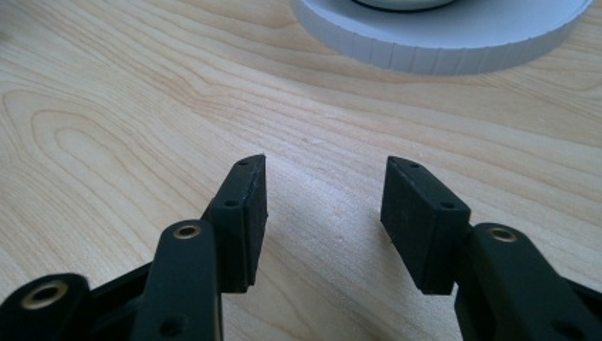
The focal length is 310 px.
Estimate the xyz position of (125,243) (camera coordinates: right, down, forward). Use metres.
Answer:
(-0.066, 0.028, 0.116)

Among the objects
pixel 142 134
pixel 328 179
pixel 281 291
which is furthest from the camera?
pixel 142 134

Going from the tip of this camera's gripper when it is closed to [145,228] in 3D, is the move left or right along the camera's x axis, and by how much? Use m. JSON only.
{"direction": "left", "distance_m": 0.069}

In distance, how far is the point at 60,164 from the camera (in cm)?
13.9

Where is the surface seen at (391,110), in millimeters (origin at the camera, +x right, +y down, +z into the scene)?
(41, -27, 140)

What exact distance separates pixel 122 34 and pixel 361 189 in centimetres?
17.5

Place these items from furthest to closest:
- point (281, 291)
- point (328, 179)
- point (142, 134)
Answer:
point (142, 134), point (328, 179), point (281, 291)

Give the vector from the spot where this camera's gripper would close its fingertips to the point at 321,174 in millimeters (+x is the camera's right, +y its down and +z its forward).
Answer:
(0, -5, 13)

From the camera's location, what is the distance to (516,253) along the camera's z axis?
0.060 m

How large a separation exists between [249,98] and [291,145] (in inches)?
1.44

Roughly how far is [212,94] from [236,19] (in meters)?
0.064

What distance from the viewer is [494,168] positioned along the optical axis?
12.0cm

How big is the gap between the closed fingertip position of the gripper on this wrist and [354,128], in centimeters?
3.7

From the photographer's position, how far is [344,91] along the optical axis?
148 millimetres

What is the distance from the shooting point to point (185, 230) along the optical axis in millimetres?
69

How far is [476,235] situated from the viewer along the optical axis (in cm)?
6.6

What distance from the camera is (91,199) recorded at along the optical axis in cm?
12.7

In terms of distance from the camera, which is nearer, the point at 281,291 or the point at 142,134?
the point at 281,291

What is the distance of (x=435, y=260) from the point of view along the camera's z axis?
0.072 m

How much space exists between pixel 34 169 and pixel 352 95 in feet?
0.489

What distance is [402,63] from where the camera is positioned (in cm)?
14.8

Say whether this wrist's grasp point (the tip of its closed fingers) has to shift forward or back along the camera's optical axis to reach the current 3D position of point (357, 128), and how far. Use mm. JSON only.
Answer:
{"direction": "forward", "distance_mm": 23}

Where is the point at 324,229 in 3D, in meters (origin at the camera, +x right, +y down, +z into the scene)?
(0.009, 0.022, 0.113)

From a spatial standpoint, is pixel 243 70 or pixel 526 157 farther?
pixel 243 70

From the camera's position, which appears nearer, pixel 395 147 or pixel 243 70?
pixel 395 147

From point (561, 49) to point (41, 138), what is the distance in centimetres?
25.9

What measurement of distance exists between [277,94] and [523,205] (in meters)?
0.112
